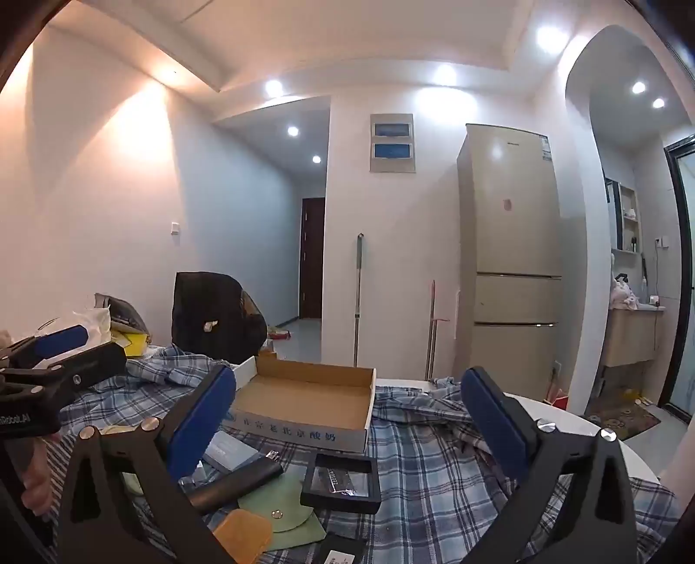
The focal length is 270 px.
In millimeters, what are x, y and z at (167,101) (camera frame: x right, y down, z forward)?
(-1493, -1581, 1424)

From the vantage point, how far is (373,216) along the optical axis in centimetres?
178.1

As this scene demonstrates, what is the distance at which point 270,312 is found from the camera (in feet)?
12.30

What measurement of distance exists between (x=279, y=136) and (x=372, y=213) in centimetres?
182.8

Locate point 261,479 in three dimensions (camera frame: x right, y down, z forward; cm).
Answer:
(-8.3, 18.6, 20.4)

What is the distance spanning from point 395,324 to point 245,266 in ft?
6.82

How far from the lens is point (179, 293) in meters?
1.45

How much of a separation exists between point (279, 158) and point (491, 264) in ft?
10.65

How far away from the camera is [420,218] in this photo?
170.8 cm

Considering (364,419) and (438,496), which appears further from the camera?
(364,419)

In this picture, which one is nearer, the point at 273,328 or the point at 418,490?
the point at 418,490

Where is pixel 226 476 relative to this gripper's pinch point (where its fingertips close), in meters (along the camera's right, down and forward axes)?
(-0.122, 0.151, 0.071)

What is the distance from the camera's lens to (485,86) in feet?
4.74

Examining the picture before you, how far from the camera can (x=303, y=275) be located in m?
4.72

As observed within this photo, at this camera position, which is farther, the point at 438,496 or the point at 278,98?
the point at 278,98

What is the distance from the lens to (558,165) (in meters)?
1.26

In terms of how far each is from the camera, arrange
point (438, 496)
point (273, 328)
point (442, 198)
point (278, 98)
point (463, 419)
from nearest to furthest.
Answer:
1. point (438, 496)
2. point (463, 419)
3. point (442, 198)
4. point (278, 98)
5. point (273, 328)

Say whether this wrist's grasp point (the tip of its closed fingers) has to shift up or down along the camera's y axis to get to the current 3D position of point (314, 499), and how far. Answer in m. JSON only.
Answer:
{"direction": "down", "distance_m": 0.142}

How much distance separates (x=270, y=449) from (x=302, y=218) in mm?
4674

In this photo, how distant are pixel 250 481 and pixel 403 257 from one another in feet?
5.49

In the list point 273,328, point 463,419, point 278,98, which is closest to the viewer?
point 463,419

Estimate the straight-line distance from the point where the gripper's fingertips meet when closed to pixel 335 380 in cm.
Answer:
36.9

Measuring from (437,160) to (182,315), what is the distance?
1995 millimetres

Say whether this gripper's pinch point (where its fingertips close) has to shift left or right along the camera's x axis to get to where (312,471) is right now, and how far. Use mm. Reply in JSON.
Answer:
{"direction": "left", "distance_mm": 34}

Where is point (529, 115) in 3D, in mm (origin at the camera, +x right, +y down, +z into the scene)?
(1494, -1425, 1434)

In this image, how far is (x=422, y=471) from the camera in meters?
0.25

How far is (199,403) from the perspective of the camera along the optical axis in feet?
0.25
